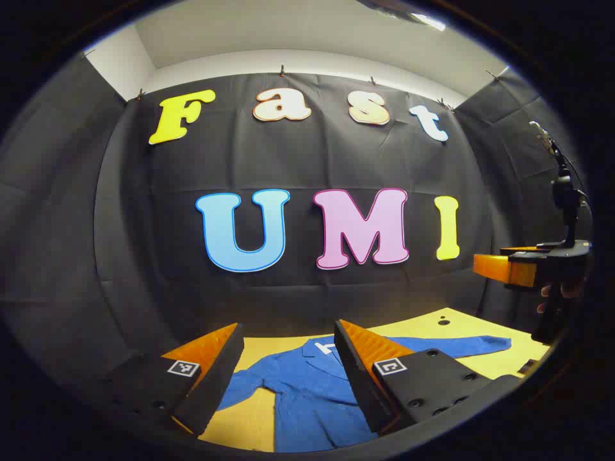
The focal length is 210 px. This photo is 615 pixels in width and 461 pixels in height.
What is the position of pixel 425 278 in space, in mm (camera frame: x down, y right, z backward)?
(225, 511, -757)

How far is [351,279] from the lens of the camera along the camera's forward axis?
719mm

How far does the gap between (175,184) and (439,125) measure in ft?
4.43

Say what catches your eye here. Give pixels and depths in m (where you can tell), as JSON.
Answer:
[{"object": "table", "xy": [472, 323]}, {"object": "back wall", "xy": [287, 166], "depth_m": 0.713}]

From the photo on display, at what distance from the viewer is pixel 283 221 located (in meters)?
0.70

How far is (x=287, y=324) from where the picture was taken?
712 millimetres

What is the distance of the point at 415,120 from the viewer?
31.56 inches

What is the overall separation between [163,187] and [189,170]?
0.432 ft

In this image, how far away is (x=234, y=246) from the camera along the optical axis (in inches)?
26.36

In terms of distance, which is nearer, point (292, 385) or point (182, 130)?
point (292, 385)

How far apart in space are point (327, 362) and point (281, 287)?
34.7 centimetres

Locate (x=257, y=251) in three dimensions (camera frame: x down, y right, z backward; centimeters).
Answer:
(8.3, -16.9, -68.1)

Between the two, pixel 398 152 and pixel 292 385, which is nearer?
pixel 292 385

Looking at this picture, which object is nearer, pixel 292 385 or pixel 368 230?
pixel 292 385

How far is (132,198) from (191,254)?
39.2cm

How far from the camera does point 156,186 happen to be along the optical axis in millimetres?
636

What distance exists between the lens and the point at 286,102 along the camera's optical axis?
0.72 meters

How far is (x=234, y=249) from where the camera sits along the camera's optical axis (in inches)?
26.34
